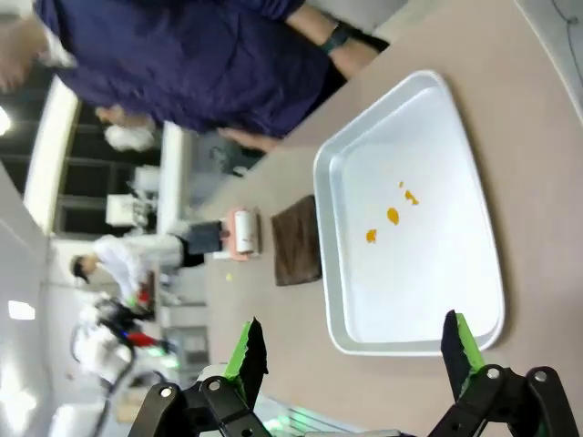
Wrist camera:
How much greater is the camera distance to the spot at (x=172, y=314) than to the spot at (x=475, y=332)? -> Approx. 2607 mm.
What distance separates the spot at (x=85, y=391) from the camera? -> Approx. 4482 mm.
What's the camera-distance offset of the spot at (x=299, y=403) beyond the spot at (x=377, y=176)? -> Approx. 134 mm.
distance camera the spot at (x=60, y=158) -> Approx. 4916 mm.
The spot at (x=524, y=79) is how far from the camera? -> Approx. 264 mm.
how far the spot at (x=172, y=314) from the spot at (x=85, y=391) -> Approx. 3465 mm.
